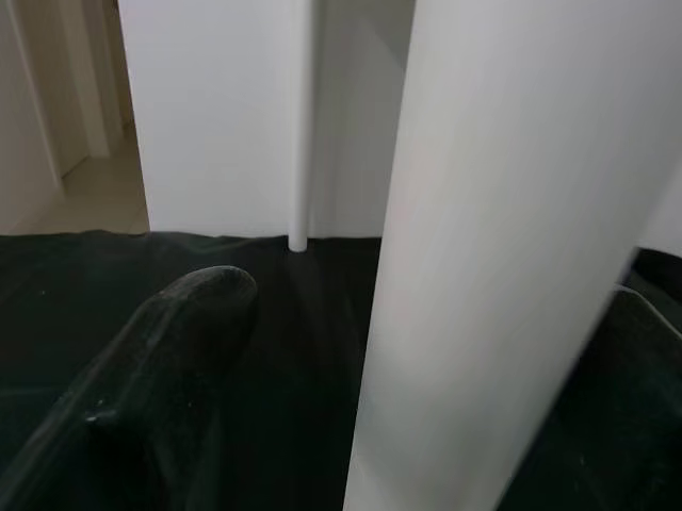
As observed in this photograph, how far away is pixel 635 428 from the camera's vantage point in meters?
0.06

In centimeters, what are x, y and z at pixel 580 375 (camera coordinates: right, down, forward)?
(4.0, 2.0, 7.3)

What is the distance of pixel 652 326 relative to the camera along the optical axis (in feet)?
0.22

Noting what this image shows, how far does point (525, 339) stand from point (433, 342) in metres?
0.01

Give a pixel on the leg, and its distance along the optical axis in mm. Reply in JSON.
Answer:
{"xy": [501, 256], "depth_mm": 59}

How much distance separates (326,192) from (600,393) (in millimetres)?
567

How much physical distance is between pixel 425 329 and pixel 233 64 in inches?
20.00

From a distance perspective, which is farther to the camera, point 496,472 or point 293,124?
point 293,124

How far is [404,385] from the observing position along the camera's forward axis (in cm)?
7.4

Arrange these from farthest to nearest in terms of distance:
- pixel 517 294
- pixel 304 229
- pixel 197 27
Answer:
pixel 304 229
pixel 197 27
pixel 517 294

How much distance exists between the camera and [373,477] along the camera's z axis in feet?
0.29

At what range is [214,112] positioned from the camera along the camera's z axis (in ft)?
1.76

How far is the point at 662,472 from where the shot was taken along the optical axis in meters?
0.06

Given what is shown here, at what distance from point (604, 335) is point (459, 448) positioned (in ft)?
0.10

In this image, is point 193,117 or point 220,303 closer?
point 220,303

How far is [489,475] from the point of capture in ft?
0.27

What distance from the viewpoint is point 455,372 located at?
0.07 metres

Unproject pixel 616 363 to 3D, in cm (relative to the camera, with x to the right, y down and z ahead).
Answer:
(4.3, 1.7, 6.7)
